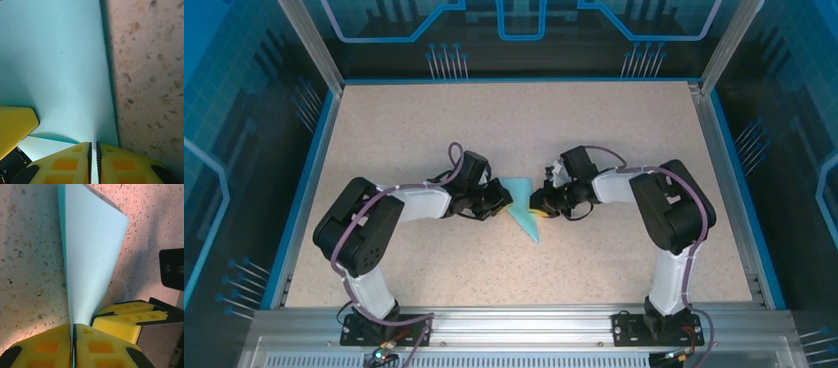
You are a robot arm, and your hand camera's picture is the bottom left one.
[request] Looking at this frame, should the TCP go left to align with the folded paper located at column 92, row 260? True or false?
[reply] false
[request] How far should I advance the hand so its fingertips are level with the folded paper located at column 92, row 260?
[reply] 4.5 cm
